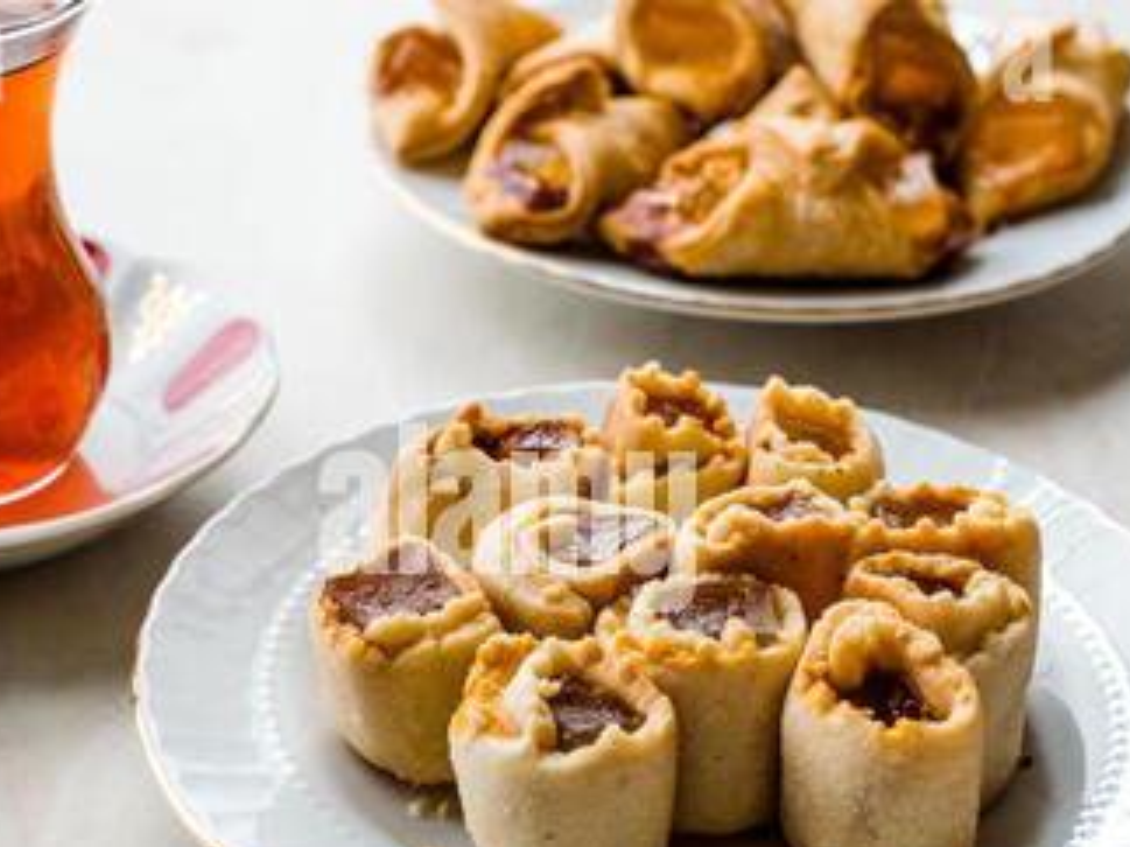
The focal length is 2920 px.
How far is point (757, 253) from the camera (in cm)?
64.1
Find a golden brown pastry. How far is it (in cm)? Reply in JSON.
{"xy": [792, 204], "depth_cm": 63.9}
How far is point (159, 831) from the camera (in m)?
0.499
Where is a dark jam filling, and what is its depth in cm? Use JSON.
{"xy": [393, 589], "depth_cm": 49.5}
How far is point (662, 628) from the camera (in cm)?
47.3
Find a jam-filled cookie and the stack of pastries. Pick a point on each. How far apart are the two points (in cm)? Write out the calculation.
Jam-filled cookie: pixel (879, 757), depth ~ 45.1 cm
Stack of pastries: pixel (690, 638), depth ~ 47.0 cm
Gap in the image plane ~ 3.3 cm
Depth gap = 47.0 - 45.1 = 1.9 cm
Distance = sqrt(gap in the image plane**2 + depth gap**2) = sqrt(3.3**2 + 1.9**2) = 3.8 cm
